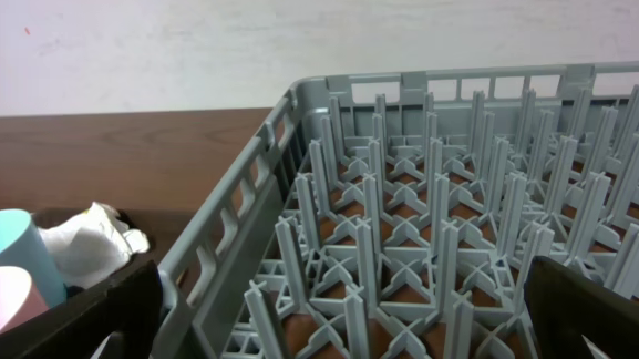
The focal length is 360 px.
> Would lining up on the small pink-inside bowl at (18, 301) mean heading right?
No
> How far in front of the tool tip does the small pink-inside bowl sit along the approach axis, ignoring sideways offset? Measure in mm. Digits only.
79
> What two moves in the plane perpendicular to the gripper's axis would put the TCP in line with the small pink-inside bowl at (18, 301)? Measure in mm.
left 187; down 89
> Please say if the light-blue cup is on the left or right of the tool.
left
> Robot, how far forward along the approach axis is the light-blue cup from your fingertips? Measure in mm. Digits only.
131
